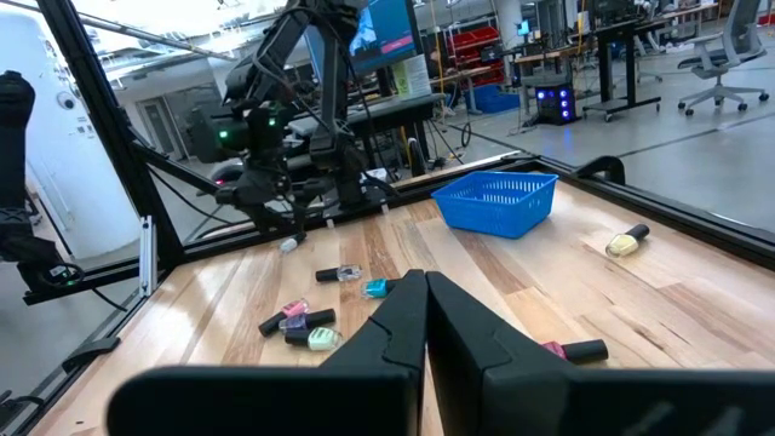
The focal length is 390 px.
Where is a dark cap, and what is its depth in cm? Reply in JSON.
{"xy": [297, 337], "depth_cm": 41.2}
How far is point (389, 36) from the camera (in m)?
1.05
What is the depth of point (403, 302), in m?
0.08
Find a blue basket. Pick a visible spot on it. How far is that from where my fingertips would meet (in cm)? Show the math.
Where the fingertips would meet: pixel (427, 285), depth ~ 10.9 cm
Blue basket: pixel (497, 204), depth ~ 50.4 cm
Forward = object depth - fingertip depth = 50.4 - 10.9 = 39.5 cm
Right of the fingertips ~ 12.8 cm
Down from the fingertips ~ -3.8 cm
Distance = sqrt(forward**2 + right**2 + down**2) = sqrt(39.5**2 + 12.8**2 + (-3.8)**2) = 41.7 cm
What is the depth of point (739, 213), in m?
2.05
